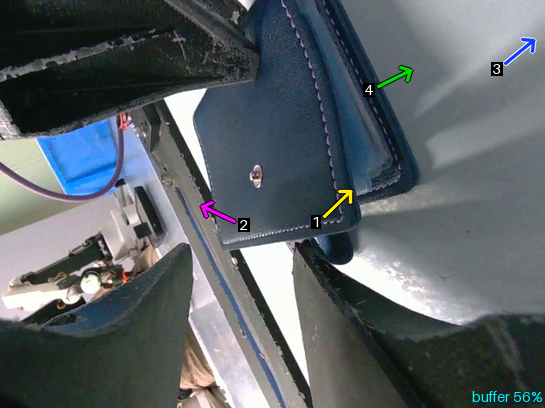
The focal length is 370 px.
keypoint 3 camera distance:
0.068 m
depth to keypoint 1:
0.094 m
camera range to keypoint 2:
0.302 m
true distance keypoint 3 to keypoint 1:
0.045 m
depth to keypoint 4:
0.091 m
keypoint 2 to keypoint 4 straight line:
0.233 m
